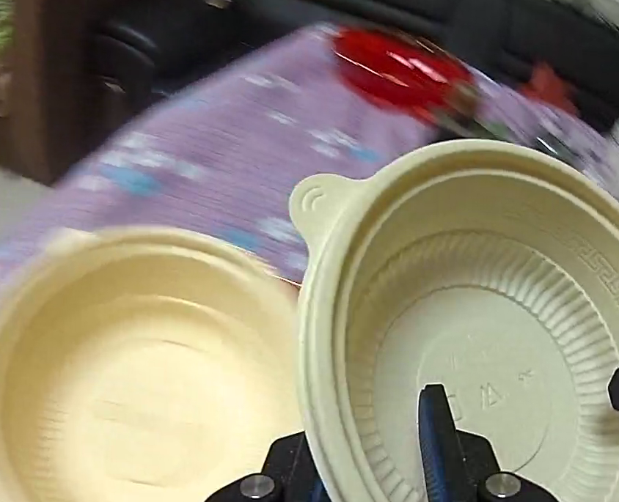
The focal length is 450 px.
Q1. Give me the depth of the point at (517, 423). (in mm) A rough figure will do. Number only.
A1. 137

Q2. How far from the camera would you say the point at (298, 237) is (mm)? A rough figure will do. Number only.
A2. 342

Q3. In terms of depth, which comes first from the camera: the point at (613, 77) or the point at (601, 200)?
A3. point at (601, 200)

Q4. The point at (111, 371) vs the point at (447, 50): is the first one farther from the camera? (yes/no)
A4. no

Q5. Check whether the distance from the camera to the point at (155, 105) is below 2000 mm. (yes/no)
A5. yes

